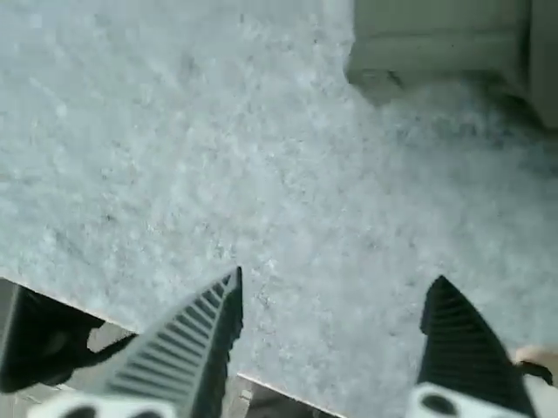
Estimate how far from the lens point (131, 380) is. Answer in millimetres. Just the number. 82
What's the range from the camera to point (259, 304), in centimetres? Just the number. 23.0
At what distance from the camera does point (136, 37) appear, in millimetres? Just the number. 204
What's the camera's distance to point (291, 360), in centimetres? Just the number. 23.0
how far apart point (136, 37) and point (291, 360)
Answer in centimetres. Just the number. 19.5
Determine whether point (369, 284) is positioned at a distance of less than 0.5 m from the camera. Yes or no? yes
